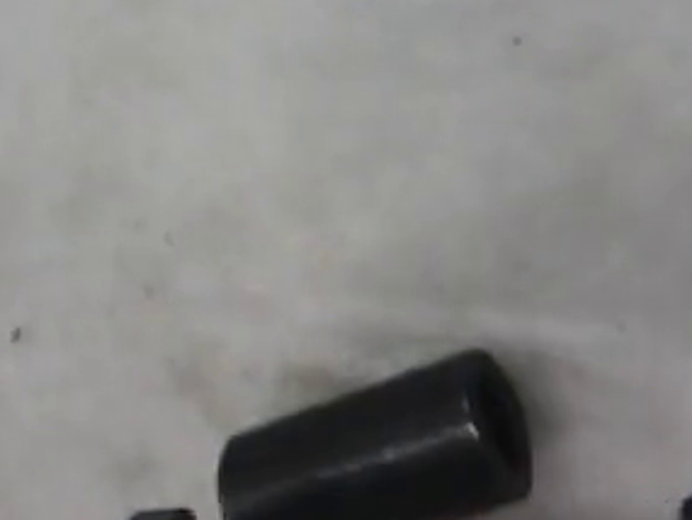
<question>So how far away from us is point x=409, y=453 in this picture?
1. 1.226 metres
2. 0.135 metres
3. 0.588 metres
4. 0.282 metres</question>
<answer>2</answer>
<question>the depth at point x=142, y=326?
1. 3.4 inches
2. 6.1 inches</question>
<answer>2</answer>
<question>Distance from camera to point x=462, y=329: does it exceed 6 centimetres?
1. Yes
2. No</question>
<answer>1</answer>
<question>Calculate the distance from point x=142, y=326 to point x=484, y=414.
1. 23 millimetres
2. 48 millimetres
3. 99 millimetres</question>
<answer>2</answer>
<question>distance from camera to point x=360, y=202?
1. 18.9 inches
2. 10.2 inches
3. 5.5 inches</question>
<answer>3</answer>
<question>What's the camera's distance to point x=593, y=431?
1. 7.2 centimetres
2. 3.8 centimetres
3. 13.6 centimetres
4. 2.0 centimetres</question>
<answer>3</answer>
